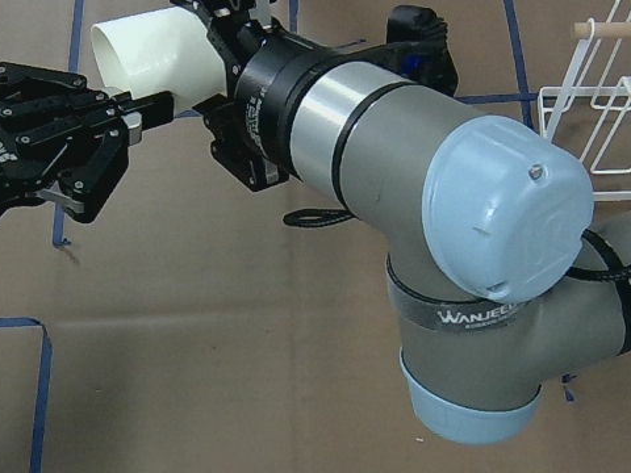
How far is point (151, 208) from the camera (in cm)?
94.2
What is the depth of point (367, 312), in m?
0.877
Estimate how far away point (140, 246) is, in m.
0.923
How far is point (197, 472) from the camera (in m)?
0.829
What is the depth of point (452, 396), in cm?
49.6
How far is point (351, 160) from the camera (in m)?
0.453
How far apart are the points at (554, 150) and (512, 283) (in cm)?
6.1
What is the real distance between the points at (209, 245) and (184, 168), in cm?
9.6
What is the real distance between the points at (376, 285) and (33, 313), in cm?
33.6
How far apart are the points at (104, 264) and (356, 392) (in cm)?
28.4
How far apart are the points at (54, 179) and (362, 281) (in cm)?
40.8
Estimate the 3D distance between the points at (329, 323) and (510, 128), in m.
0.472
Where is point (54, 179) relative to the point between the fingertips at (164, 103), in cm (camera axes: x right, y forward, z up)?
-6.1, -4.4, -5.6
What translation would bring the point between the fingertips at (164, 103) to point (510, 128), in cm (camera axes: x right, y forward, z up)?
17.8, -18.0, -5.5
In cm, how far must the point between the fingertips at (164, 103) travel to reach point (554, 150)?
28.3
